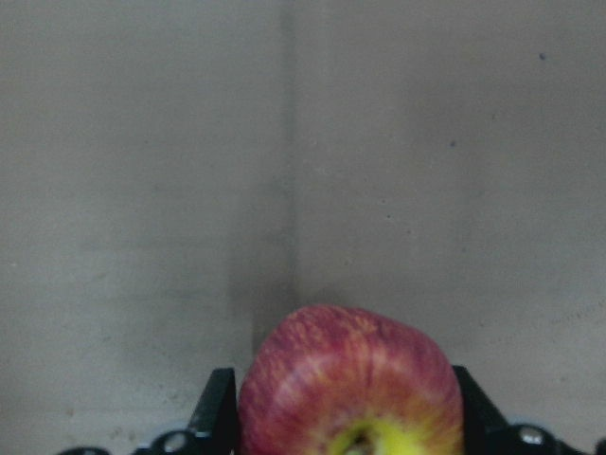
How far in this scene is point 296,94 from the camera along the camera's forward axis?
16.3cm

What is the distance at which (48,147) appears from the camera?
0.528 ft

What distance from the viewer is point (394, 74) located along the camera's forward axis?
0.163 m

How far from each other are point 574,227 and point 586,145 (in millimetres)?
31

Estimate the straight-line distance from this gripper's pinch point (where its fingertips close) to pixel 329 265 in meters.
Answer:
0.045

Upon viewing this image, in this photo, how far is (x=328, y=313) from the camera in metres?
0.128

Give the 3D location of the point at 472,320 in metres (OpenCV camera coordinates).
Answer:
(0.062, 0.037, 0.166)

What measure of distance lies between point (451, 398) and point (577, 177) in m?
0.104

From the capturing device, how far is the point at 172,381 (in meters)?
0.164

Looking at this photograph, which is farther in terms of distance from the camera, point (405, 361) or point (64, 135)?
point (64, 135)

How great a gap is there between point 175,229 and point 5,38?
0.309ft

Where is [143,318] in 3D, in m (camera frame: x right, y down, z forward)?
(-0.062, 0.035, 0.163)

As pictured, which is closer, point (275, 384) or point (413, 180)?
point (275, 384)

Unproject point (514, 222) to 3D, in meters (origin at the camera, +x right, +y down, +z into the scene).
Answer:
(0.078, -0.001, 0.166)

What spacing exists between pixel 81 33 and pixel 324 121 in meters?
0.095

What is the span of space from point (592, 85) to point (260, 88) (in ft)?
0.412

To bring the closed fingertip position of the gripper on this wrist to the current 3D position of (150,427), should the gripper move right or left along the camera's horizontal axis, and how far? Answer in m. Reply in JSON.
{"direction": "left", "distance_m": 0.071}

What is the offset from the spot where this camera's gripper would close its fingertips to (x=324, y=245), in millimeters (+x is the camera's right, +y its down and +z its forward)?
(-5, -52, 5)

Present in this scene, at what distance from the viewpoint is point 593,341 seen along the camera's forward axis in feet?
0.551

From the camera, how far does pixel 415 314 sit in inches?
6.52

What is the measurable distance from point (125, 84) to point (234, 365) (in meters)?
0.112

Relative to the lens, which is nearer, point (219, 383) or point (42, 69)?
point (219, 383)

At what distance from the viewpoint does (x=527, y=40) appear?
16.4 cm

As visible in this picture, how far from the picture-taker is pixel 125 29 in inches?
6.32

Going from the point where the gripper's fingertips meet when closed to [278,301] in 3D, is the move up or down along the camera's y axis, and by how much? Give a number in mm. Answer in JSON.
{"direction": "up", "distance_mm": 31}
